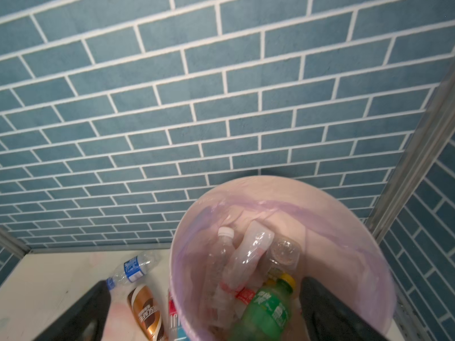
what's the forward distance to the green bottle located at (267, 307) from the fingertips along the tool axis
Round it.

I'd say 13 centimetres.

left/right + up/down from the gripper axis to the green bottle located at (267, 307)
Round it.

You'd move 11 centimetres right and 23 centimetres down.

